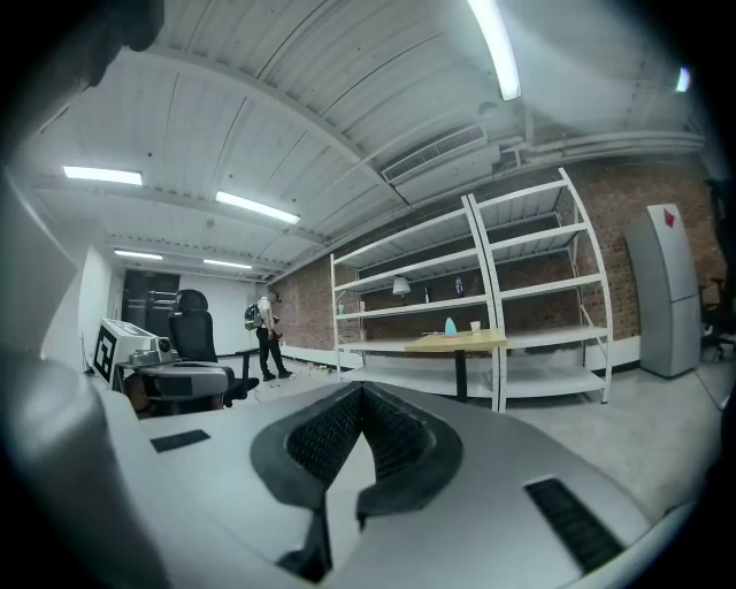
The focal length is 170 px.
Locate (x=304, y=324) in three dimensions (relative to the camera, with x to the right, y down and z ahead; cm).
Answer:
(-148.2, 73.3, 418.5)

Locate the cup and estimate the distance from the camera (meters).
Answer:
(474, 328), 1.101 meters

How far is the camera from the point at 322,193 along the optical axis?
227.9cm

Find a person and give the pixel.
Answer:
[267, 335]

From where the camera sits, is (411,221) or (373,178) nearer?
(373,178)

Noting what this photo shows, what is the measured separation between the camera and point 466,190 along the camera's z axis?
75.73 inches

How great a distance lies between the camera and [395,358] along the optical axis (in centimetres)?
249.0

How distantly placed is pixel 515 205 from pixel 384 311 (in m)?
1.74

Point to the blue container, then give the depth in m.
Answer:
(449, 328), 1.151 m

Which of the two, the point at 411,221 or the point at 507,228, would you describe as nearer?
the point at 507,228

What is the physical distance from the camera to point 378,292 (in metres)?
2.79

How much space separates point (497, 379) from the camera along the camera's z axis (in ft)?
3.77

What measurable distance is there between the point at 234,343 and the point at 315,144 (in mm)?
5755

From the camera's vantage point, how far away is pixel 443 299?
2.12m

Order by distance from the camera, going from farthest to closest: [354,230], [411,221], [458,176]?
[354,230]
[411,221]
[458,176]

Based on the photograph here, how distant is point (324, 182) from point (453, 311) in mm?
2428

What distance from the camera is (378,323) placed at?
108.57 inches

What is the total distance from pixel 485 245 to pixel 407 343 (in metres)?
1.29

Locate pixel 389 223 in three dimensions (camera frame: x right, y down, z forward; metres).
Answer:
(0.421, -1.187, 2.744)

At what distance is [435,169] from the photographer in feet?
5.50
